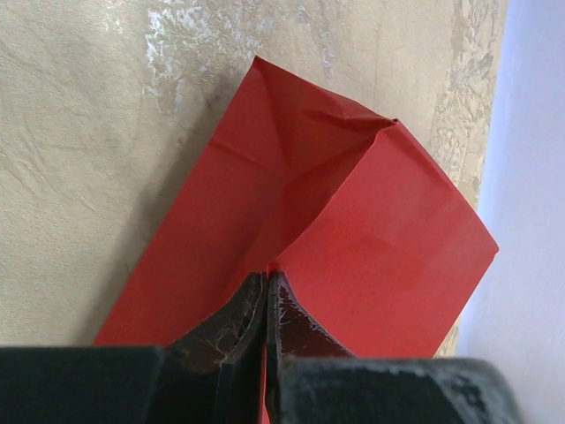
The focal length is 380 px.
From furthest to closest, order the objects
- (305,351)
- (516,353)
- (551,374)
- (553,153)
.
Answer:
(516,353)
(551,374)
(553,153)
(305,351)

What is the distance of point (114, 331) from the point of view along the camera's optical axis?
0.183 meters

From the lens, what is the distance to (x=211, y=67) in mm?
189

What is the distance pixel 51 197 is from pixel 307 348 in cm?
14.0

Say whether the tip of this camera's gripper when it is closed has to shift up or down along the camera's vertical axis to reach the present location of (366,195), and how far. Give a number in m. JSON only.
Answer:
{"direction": "up", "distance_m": 0.033}

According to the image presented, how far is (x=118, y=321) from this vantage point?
0.599ft

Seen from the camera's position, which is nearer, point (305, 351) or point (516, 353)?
point (305, 351)

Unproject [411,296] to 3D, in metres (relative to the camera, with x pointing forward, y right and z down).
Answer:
(0.218, 0.075, 0.049)

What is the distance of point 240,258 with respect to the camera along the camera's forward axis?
0.597 ft

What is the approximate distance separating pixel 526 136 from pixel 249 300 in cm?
39.9

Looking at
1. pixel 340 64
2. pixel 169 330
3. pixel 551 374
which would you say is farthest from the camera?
pixel 551 374

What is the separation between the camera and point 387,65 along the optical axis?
0.267 m

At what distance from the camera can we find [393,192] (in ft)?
0.596

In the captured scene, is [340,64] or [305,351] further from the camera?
[340,64]

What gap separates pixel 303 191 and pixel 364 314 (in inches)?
2.98

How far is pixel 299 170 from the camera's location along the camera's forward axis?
18.2cm

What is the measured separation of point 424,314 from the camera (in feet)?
0.759

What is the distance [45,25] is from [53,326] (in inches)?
5.22

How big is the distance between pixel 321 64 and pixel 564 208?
32.2 centimetres

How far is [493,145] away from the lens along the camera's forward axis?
0.412 m

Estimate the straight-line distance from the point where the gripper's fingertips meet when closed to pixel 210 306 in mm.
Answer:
47

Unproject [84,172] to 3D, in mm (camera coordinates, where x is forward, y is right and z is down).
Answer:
(169, -88, -17)

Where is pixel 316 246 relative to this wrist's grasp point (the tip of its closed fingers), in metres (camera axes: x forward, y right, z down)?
(0.018, 0.020, -0.011)

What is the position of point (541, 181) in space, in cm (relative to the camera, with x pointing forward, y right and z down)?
(39.5, 27.4, -3.2)

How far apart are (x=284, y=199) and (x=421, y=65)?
0.604 ft

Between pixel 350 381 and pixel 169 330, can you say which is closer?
pixel 350 381

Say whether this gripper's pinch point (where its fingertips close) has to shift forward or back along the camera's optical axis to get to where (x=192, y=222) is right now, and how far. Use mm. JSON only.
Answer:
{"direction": "forward", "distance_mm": 34}
